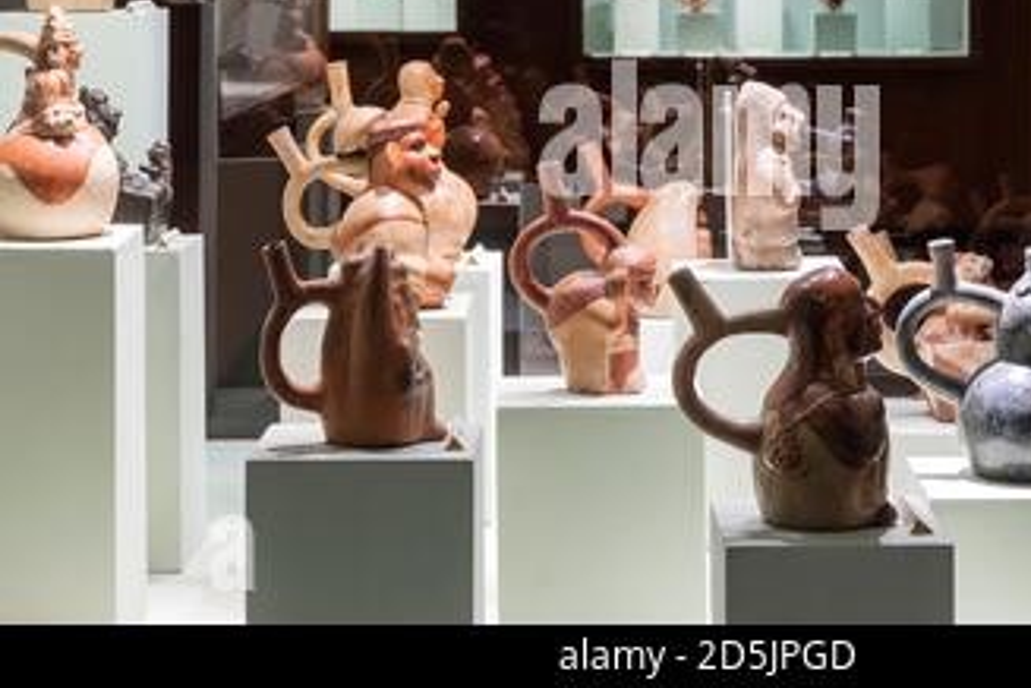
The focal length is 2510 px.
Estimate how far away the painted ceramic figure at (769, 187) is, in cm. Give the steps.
Opposite edges: (766, 83), (763, 271)
Actual size ≈ 32.3 cm
Apparent size = √((766 − 763)² + (271 − 83)²) = 188 px
Depth = focal length × actual size ÷ apparent size = 2510 × 32.3 ÷ 188 = 431.2 cm
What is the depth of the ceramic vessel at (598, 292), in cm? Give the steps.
Opposite edges: (541, 187), (642, 378)
Actual size ≈ 32.3 cm
Apparent size = √((642 − 541)² + (378 − 187)²) = 216 px
Depth = focal length × actual size ÷ apparent size = 2510 × 32.3 ÷ 216 = 375.3 cm
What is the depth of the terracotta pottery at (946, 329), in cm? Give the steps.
Opposite edges: (847, 232), (951, 421)
Actual size ≈ 36.2 cm
Apparent size = √((951 − 847)² + (421 − 232)²) = 216 px
Depth = focal length × actual size ÷ apparent size = 2510 × 36.2 ÷ 216 = 420.7 cm
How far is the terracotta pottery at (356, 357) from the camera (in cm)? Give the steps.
Opposite edges: (372, 247), (372, 449)
Actual size ≈ 26.5 cm
Apparent size = 449 − 247 = 202 px
Depth = focal length × actual size ÷ apparent size = 2510 × 26.5 ÷ 202 = 329.3 cm
